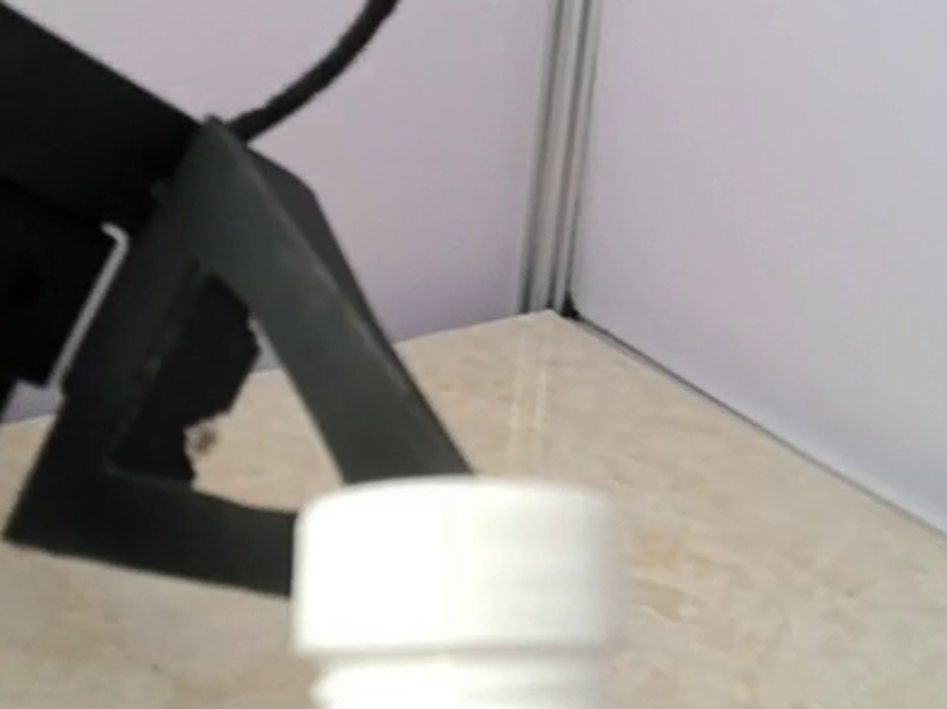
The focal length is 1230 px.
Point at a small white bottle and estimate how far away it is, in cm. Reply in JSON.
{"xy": [455, 599], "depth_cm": 8.0}
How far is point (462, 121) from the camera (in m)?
0.961
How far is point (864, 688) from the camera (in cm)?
57.1
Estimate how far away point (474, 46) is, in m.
0.946
